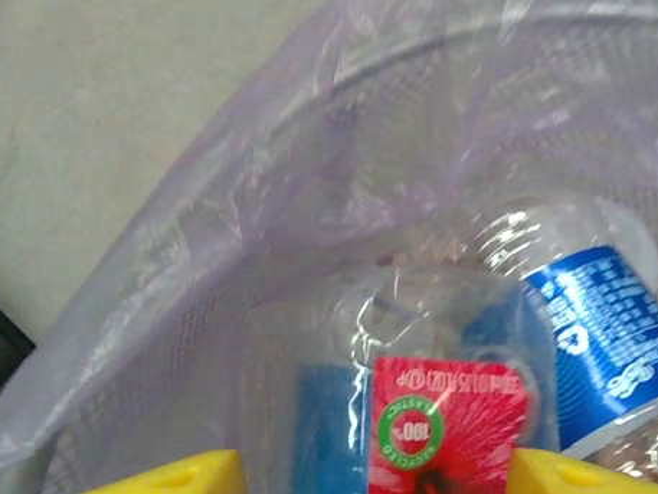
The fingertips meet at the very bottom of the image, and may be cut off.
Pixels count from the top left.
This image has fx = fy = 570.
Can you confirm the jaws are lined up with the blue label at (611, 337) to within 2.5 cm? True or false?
false
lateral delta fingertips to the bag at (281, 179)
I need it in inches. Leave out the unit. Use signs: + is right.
-0.7
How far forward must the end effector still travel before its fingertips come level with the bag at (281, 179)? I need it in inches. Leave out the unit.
1.2
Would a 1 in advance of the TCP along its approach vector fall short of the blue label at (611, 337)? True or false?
true
